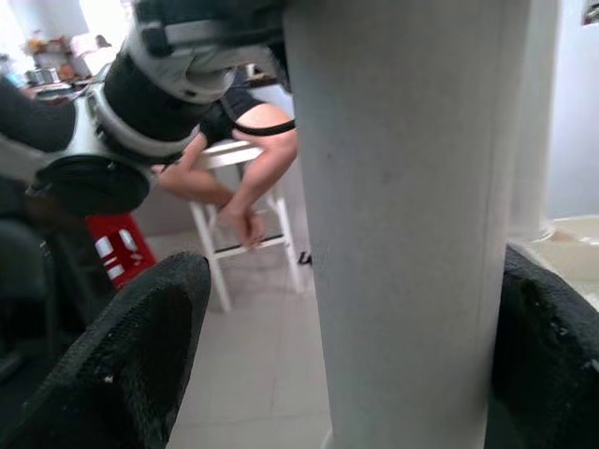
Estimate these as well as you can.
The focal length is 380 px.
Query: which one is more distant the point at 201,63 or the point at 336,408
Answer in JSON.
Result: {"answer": "point at 201,63"}
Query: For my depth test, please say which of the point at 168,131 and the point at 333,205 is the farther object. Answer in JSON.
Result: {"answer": "point at 168,131"}
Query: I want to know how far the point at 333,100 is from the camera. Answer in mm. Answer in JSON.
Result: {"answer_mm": 60}
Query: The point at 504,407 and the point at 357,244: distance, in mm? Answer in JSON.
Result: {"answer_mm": 44}
